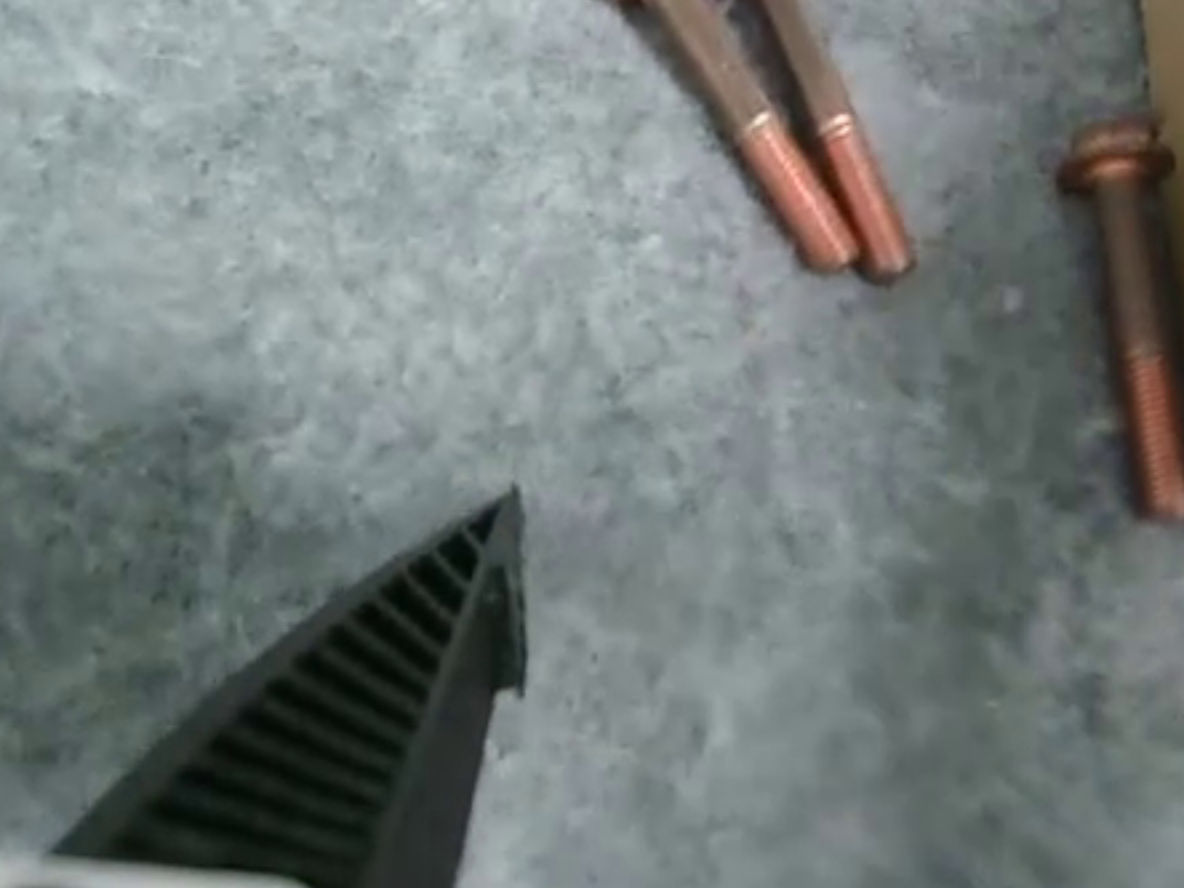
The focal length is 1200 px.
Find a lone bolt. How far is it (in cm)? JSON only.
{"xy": [1140, 310], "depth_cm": 21.9}
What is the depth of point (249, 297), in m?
0.194
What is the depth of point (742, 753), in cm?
17.8
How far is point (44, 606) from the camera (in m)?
0.167
